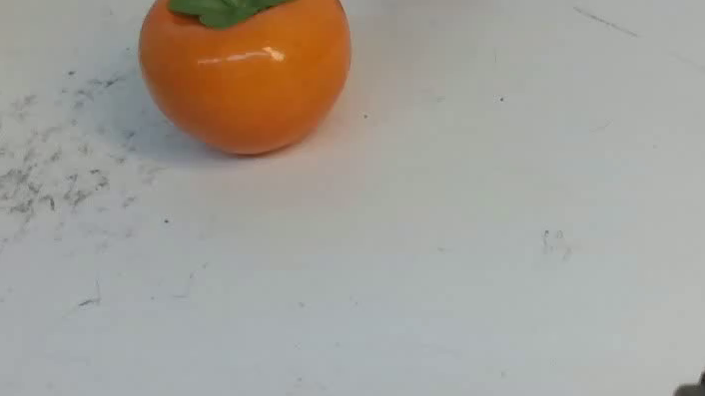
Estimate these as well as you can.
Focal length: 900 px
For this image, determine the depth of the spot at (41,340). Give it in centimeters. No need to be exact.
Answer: 31
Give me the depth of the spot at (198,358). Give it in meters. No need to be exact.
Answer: 0.30
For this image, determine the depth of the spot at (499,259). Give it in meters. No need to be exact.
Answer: 0.31
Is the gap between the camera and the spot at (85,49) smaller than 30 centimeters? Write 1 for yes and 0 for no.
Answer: 0
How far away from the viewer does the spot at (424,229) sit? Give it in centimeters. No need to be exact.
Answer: 32
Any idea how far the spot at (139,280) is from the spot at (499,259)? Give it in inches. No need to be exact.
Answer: 5
